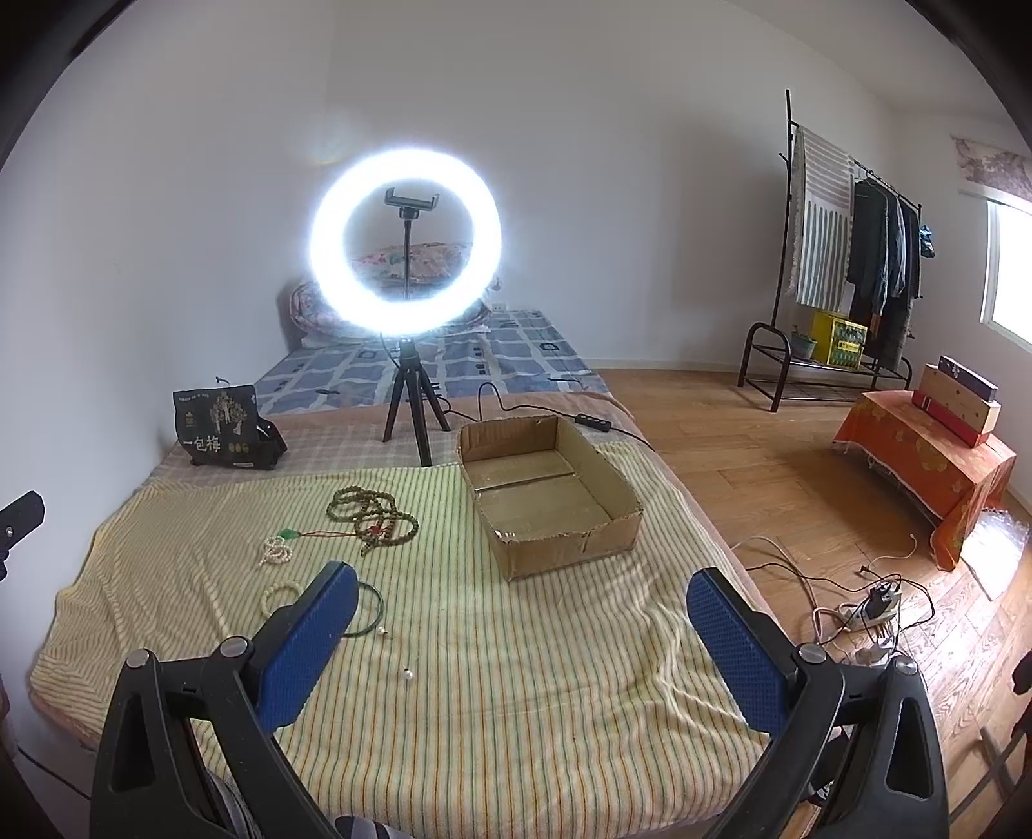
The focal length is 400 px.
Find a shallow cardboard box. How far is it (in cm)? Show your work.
Location: (553, 505)
Endpoints: (476, 505), (617, 470)
Apparent span = sqrt((617 - 476)^2 + (505 - 470)^2) = 145 px
Actual span: about 18.8 cm
Distance from the camera = focal length * actual span / apparent span = 400 * 18.8 / 145 = 51.9 cm
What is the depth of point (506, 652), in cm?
33.7
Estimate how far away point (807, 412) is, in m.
1.66
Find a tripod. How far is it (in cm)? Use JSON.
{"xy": [410, 377], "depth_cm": 59.0}
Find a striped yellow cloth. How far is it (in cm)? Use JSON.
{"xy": [564, 703], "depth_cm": 29.0}
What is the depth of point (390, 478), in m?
0.57
